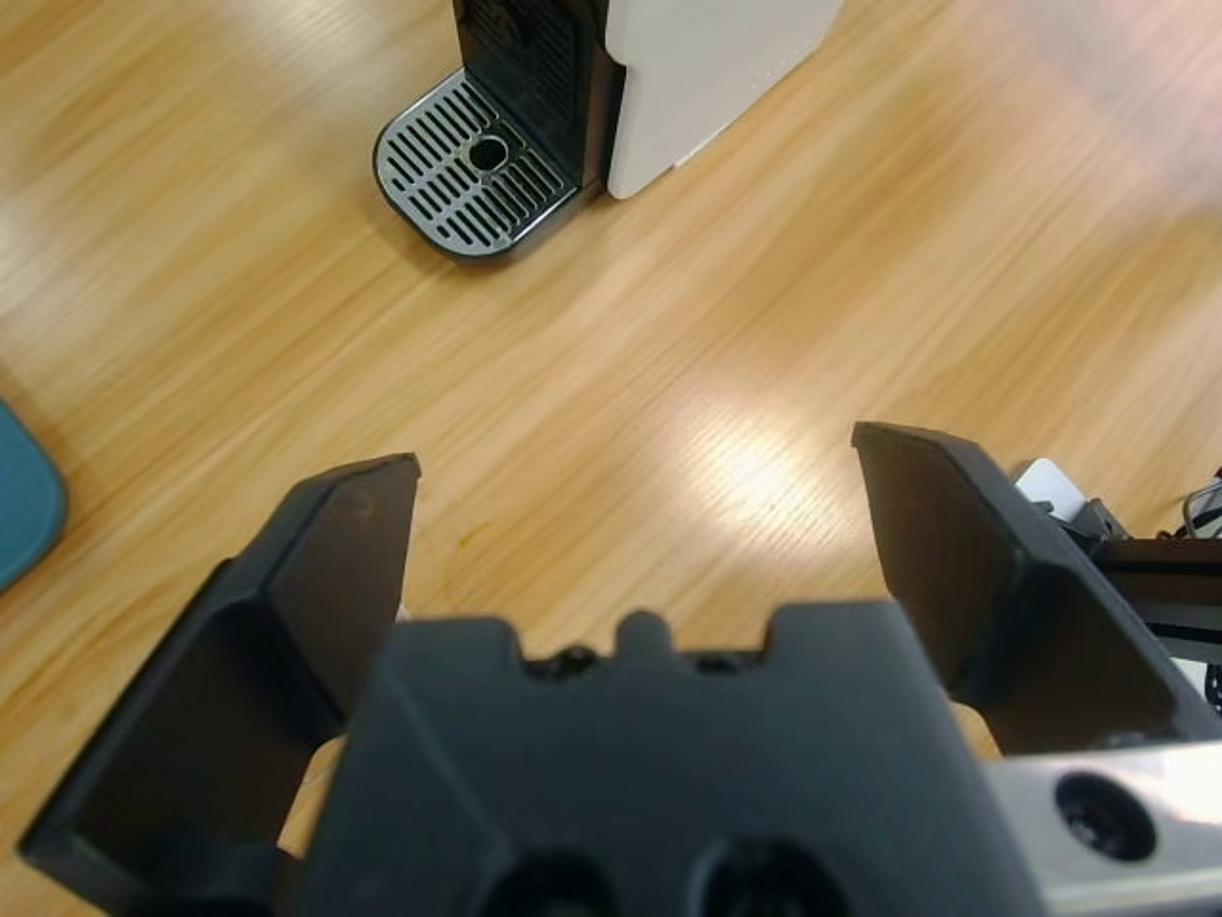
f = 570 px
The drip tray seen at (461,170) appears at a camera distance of 27 cm.
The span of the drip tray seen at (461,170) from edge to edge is 8 cm.
